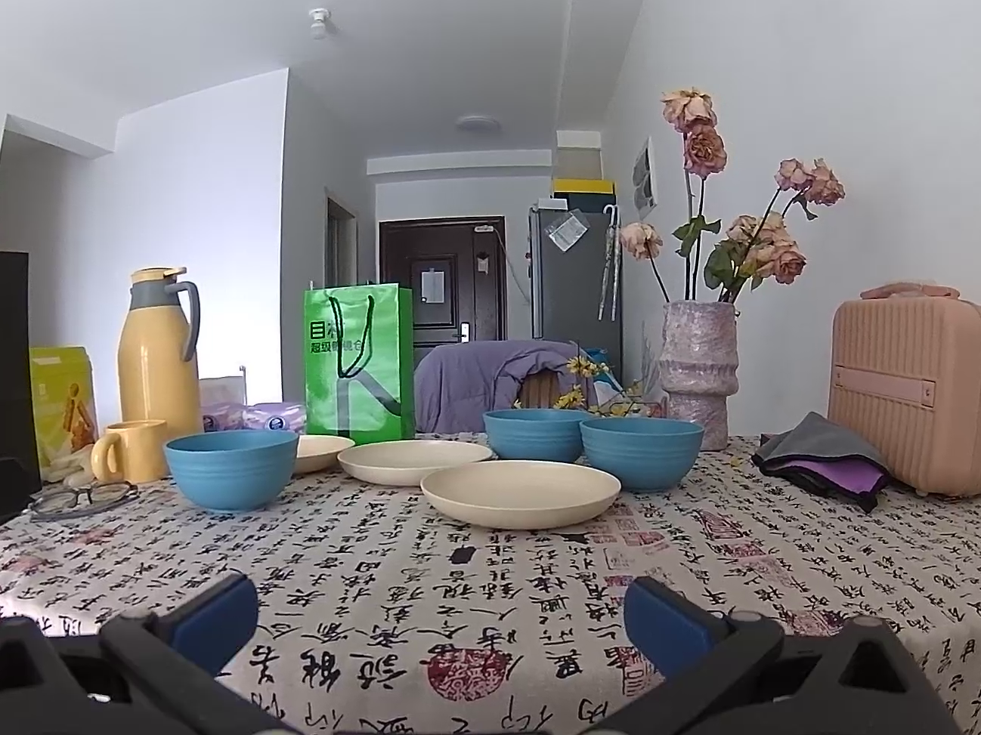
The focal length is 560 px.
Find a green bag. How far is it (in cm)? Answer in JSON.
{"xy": [355, 330], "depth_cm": 94.9}
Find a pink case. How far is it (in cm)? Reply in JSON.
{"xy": [922, 361], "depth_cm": 49.1}
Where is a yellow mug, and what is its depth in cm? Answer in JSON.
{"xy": [128, 452], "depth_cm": 69.1}
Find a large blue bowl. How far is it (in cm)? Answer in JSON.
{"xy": [224, 470], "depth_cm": 52.4}
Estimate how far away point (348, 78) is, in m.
3.136
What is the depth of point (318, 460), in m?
0.739
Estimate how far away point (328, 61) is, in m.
2.864
